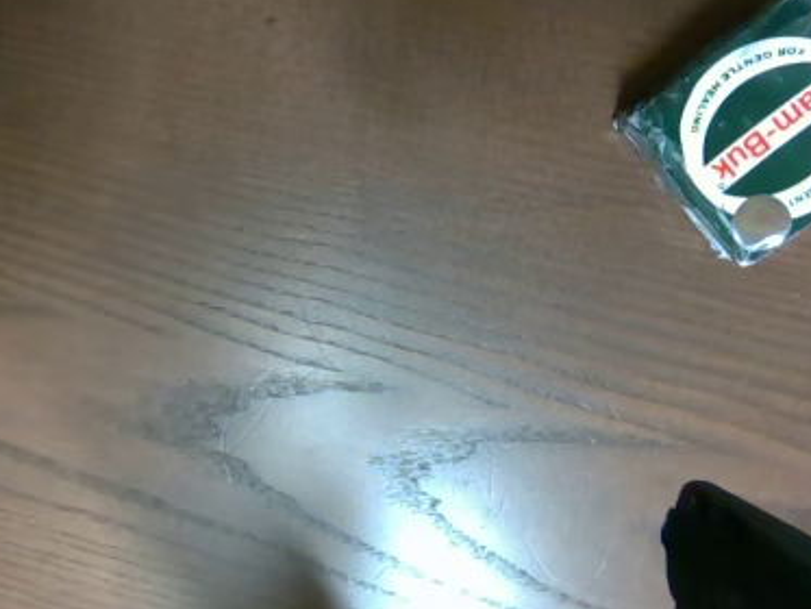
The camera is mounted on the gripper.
- In the wrist camera image, what side-to-side and up-down translation aligns the tool tip with the small green Zam-Buk box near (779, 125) in centimetres? No need to be exact.
= 14 to the right and 2 up
- How far ahead of the fingertips is the small green Zam-Buk box, measured along the gripper's pointing direction in centimetres? No need to be exact.
= 14
